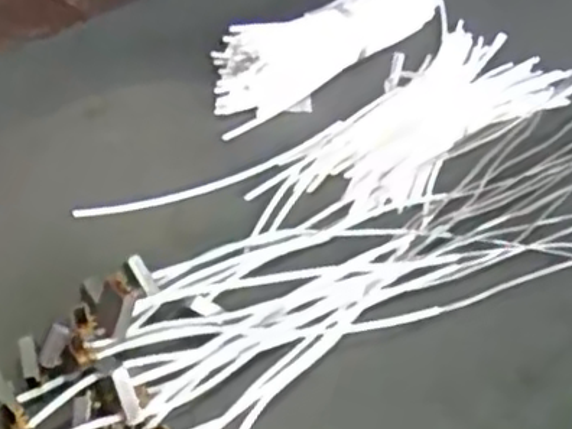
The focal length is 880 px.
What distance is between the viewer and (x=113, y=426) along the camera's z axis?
52.3 cm

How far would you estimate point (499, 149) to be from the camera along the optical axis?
30.35 inches

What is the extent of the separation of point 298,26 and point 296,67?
4.7 centimetres

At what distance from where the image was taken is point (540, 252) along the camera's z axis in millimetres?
677

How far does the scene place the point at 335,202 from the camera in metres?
0.71

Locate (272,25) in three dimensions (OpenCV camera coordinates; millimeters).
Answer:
(-13, -182, 838)

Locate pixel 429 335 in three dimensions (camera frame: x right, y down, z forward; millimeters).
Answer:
(99, 84, 618)

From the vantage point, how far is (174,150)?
0.76 m

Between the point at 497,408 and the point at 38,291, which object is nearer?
the point at 497,408

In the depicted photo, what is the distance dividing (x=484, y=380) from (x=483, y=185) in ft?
0.64

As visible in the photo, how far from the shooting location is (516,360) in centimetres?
61.2

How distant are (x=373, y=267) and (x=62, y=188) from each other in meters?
0.27

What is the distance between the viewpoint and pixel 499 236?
0.68 m

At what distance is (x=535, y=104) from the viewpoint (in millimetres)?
839

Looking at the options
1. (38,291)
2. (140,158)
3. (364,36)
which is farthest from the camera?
(364,36)

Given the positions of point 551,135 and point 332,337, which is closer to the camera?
point 332,337

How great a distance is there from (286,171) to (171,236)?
114 mm

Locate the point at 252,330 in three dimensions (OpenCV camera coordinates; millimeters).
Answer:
(-23, 76, 582)

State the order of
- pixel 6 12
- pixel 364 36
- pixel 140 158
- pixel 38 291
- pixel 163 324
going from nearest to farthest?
pixel 163 324, pixel 38 291, pixel 140 158, pixel 364 36, pixel 6 12

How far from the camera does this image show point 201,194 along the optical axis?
72.3 centimetres

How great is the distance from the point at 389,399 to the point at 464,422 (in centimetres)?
4.9

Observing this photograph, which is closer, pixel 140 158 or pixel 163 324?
pixel 163 324

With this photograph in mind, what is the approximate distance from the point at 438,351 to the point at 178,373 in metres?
0.18
